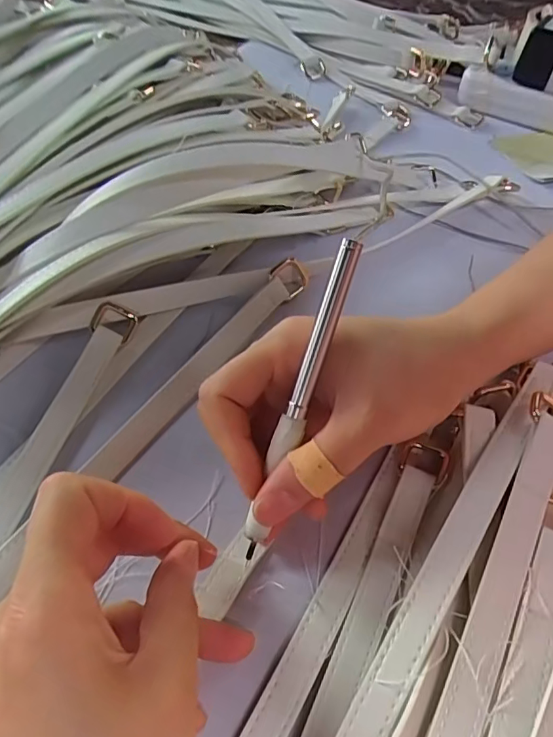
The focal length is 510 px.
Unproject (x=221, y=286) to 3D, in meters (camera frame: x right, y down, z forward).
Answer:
(-0.034, -0.050, 0.309)

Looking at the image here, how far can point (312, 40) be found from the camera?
0.542m

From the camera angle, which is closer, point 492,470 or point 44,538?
point 44,538

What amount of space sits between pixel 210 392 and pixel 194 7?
0.631 m

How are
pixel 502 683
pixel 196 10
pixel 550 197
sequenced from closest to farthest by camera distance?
1. pixel 502 683
2. pixel 550 197
3. pixel 196 10

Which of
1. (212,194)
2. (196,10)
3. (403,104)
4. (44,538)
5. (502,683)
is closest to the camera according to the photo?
(44,538)

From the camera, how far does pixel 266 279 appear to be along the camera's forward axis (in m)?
0.316

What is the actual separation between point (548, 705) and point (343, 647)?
0.072 metres

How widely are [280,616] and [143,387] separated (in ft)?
0.465

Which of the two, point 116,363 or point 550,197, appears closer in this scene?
point 116,363

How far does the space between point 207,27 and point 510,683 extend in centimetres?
68.2

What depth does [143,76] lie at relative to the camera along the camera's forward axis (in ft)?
1.243

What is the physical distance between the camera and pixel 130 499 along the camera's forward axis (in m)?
0.173

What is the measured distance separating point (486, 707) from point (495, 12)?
0.791 metres

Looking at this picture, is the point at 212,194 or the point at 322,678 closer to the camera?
the point at 322,678

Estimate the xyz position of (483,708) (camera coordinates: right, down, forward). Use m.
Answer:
(0.070, 0.115, 0.171)

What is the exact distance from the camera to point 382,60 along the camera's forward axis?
0.510 m

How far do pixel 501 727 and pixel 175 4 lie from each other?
776 millimetres

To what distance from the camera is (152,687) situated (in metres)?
0.143

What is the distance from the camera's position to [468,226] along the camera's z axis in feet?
1.197

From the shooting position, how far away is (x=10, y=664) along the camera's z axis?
0.420ft

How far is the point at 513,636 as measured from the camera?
0.184m

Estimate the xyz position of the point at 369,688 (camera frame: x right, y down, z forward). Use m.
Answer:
(0.032, 0.112, 0.177)
